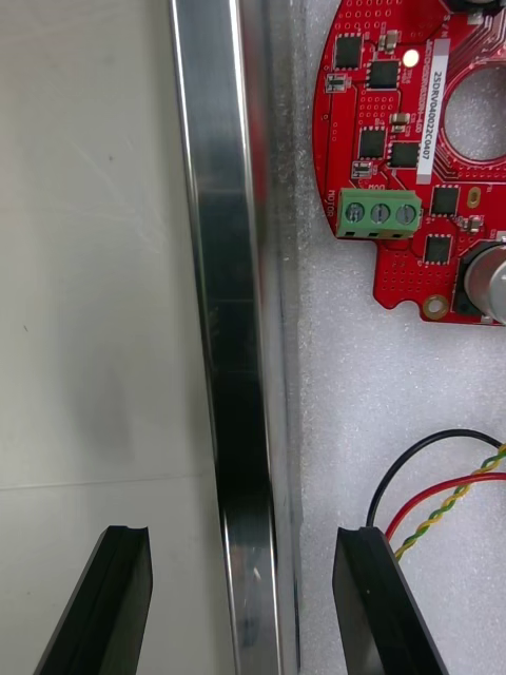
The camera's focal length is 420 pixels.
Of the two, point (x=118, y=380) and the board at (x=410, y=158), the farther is point (x=118, y=380).
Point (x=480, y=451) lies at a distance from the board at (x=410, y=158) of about 8.0 centimetres.
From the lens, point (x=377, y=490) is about 11.7 centimetres away.
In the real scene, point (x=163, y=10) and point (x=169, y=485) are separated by 11.9 centimetres, point to point.
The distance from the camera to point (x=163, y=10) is 8.8 centimetres.
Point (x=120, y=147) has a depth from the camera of 9.6 centimetres.
